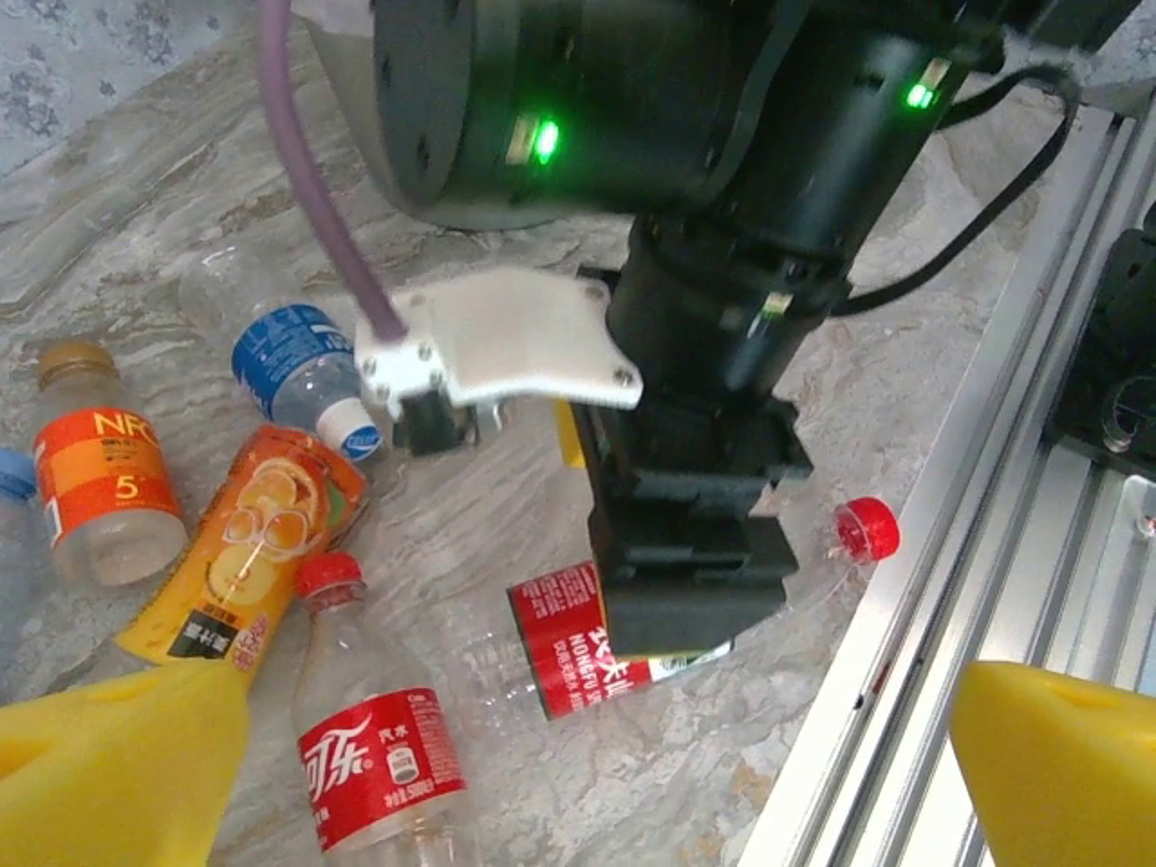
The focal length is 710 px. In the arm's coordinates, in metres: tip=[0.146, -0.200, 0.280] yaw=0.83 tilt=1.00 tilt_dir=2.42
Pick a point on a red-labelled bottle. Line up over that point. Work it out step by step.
Red-labelled bottle: pixel (571, 665)
Where the gripper would land: (612, 822)
Gap right in the image ≈ -0.016 m
Gap up in the image ≈ 0.056 m
Image right, in the arm's axes = (cos(yaw), sin(yaw)) = (cos(0.83), sin(0.83)) = (0.675, 0.738)
Image up, in the arm's axes = (-sin(yaw), cos(yaw)) = (-0.738, 0.675)
Move = gap right × image right + gap up × image up = -0.016 × (0.675, 0.738) + 0.056 × (-0.738, 0.675) = (-0.052, 0.026) m
New position = tip + move = (0.146, -0.200) + (-0.052, 0.026) = (0.094, -0.174) m
Length of the move = √((-0.052)² + 0.026²) = 0.058 m
Lined up to begin with (within 0.02 m)? 0.058 ≥ 0.02, so no
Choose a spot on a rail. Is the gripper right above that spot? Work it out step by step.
Rail: pixel (1014, 542)
Where the gripper would land: (612, 822)
Gap right in the image ≈ 0.223 m
Gap up in the image ≈ 0.137 m
Image right, in the arm's axes = (cos(yaw), sin(yaw)) = (cos(0.83), sin(0.83)) = (0.675, 0.738)
Image up, in the arm's axes = (-sin(yaw), cos(yaw)) = (-0.738, 0.675)
Move = gap right × image right + gap up × image up = 0.223 × (0.675, 0.738) + 0.137 × (-0.738, 0.675) = (0.049, 0.257) m
New position = tip + move = (0.146, -0.200) + (0.049, 0.257) = (0.195, 0.057) m
Length of the move = √(0.049² + 0.257²) = 0.262 m
Lined up (within 0.02 m)? 0.262 ≥ 0.02, so no
